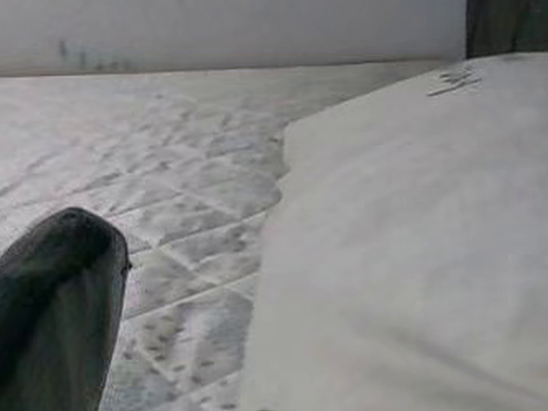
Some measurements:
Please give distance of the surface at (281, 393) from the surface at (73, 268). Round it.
18 centimetres

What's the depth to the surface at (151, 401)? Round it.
41 centimetres

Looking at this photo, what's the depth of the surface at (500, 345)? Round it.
20 centimetres

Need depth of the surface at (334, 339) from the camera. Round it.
25 centimetres

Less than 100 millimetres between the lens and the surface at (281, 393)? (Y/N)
N

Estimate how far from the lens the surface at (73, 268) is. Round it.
8 centimetres

